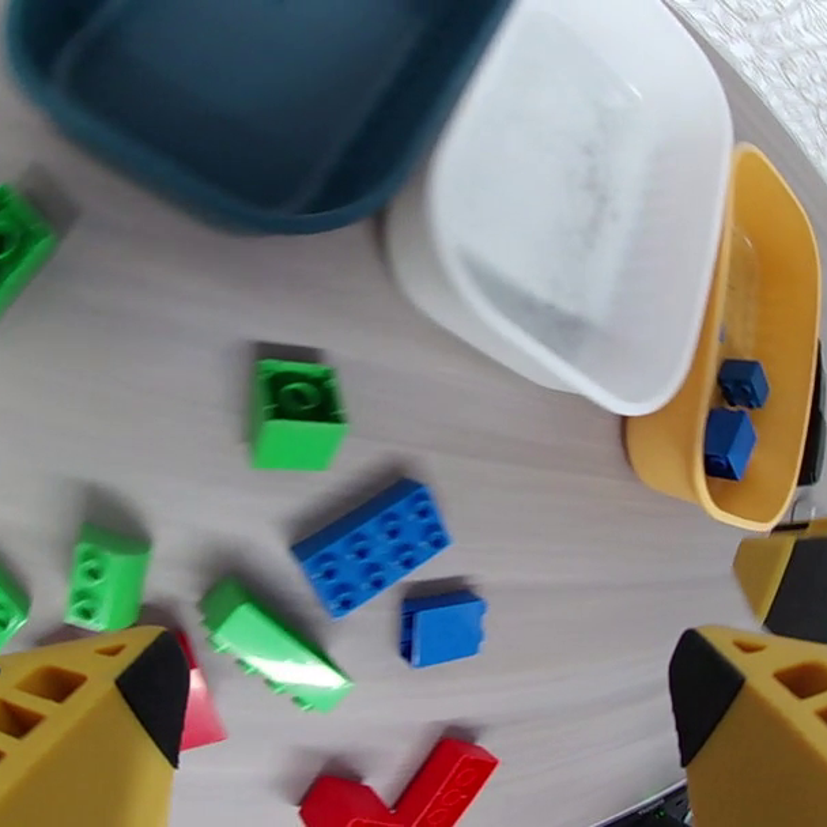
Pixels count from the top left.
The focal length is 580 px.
Input: The green brick located at [6, 242] is the destination. Which way should the small blue brick located at [731, 434] be pushed: left or right?
Output: left
Input: From the camera's viewpoint, does the green brick located at [6, 242] sit closer or farther than the small blue brick located at [731, 434]?
Output: closer
Input: Compared with the small blue brick located at [731, 434], is the green brick located at [6, 242] down or up in the picture?
Output: up
